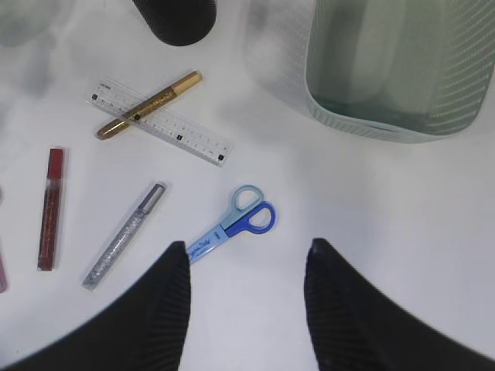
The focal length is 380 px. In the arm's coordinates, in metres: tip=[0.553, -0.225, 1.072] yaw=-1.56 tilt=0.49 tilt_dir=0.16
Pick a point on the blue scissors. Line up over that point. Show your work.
Blue scissors: pixel (236, 222)
Going straight down, the gripper lands at: (261, 208)
Offset right in the picture ≈ -0.027 m
Offset up in the picture ≈ -0.014 m
Picture right, in the arm's axes = (cos(yaw), sin(yaw)) = (cos(-1.56), sin(-1.56)) = (0.011, -1.000)
Picture up, in the arm's axes = (-sin(yaw), cos(yaw)) = (1.000, 0.011)
Move = offset right × picture right + offset up × picture up = -0.027 × (0.011, -1.000) + (-0.014) × (1.000, 0.011) = (-0.014, 0.027) m
Target = tip + move = (0.553, -0.225) + (-0.014, 0.027) = (0.539, -0.198) m
Distance to move = √((-0.014)² + 0.027²) = 0.030 m
Lined up before the move (within 0.02 m)? 0.030 ≥ 0.02, so no
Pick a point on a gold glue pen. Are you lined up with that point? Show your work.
Gold glue pen: pixel (184, 84)
Going straight down, the gripper lands at: (261, 208)
Offset right in the picture ≈ -0.084 m
Offset up in the picture ≈ 0.136 m
Picture right, in the arm's axes = (cos(yaw), sin(yaw)) = (cos(-1.56), sin(-1.56)) = (0.011, -1.000)
Picture up, in the arm's axes = (-sin(yaw), cos(yaw)) = (1.000, 0.011)
Move = offset right × picture right + offset up × picture up = -0.084 × (0.011, -1.000) + 0.136 × (1.000, 0.011) = (0.135, 0.085) m
Target = tip + move = (0.553, -0.225) + (0.135, 0.085) = (0.688, -0.140) m
Distance to move = √(0.135² + 0.085²) = 0.160 m
Lined up (within 0.02 m)? 0.160 ≥ 0.02, so no
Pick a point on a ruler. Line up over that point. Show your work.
Ruler: pixel (109, 96)
Going straight down, the gripper lands at: (261, 208)
Offset right in the picture ≈ -0.164 m
Offset up in the picture ≈ 0.124 m
Picture right, in the arm's axes = (cos(yaw), sin(yaw)) = (cos(-1.56), sin(-1.56)) = (0.011, -1.000)
Picture up, in the arm's axes = (-sin(yaw), cos(yaw)) = (1.000, 0.011)
Move = offset right × picture right + offset up × picture up = -0.164 × (0.011, -1.000) + 0.124 × (1.000, 0.011) = (0.122, 0.165) m
Target = tip + move = (0.553, -0.225) + (0.122, 0.165) = (0.675, -0.060) m
Distance to move = √(0.122² + 0.165²) = 0.205 m
Lined up before the move (within 0.02 m)? 0.205 ≥ 0.02, so no
